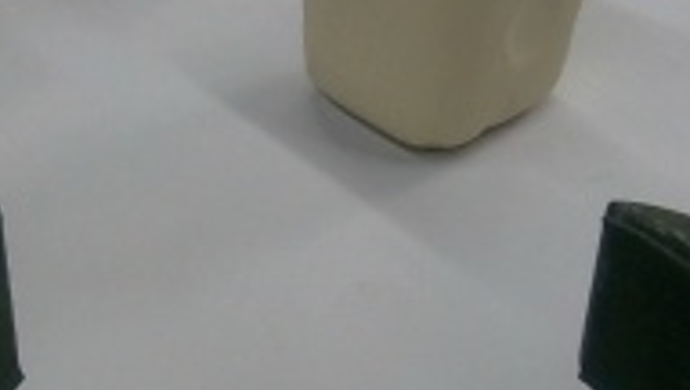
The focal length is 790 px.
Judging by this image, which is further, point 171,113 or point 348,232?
point 171,113

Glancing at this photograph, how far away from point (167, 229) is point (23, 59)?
14.1 cm

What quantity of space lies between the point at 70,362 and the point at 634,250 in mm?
171

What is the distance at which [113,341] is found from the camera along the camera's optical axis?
22.5 centimetres

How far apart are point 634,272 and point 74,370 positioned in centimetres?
16.8

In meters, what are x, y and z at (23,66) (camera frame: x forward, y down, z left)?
(0.343, -0.057, 0.144)

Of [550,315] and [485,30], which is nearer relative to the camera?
[550,315]

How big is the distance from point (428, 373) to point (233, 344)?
56 millimetres

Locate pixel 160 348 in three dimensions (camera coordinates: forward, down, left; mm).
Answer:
(223, 45, 54)

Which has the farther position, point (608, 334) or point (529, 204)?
point (529, 204)

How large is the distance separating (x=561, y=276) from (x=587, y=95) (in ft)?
0.351

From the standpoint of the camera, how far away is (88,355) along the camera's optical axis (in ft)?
0.722

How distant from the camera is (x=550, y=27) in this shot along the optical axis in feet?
0.953

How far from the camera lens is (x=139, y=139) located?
0.302 metres

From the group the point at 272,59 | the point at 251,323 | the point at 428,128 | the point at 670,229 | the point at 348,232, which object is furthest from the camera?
the point at 272,59

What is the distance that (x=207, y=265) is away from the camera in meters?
0.251

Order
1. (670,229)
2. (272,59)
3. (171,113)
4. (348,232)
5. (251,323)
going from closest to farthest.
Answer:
1. (670,229)
2. (251,323)
3. (348,232)
4. (171,113)
5. (272,59)

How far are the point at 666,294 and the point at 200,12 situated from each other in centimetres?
32.5

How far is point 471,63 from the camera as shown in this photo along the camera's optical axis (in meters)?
0.273

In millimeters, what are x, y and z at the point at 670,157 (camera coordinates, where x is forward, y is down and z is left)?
(300, -12, -115)

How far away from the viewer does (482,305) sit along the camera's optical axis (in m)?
0.240

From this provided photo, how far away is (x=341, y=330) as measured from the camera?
231 mm

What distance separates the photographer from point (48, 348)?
22.1cm
